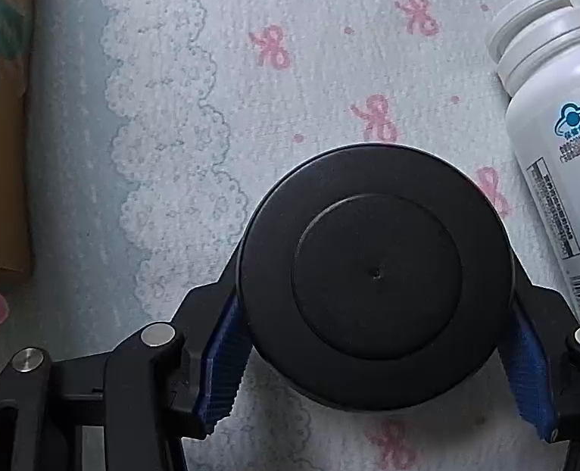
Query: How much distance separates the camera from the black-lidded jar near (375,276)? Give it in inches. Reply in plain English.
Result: The black-lidded jar near (375,276) lies at roughly 3.4 in from the camera.
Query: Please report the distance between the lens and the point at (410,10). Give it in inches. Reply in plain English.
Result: The point at (410,10) lies at roughly 5.3 in from the camera.
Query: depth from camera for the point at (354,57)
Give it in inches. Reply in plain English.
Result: The image puts the point at (354,57) at a depth of 5.3 in.
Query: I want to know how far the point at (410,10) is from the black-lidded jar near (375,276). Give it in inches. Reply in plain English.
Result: Measured point to point, the point at (410,10) and the black-lidded jar near (375,276) are 3.8 in apart.
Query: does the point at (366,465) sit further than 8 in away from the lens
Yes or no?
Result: no
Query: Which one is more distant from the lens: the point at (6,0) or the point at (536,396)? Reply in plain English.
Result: Depth comparison of the point at (6,0) and the point at (536,396): the farther is the point at (6,0).
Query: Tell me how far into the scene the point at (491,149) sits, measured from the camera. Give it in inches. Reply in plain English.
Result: By my estimate, the point at (491,149) is 5.0 in from the camera.
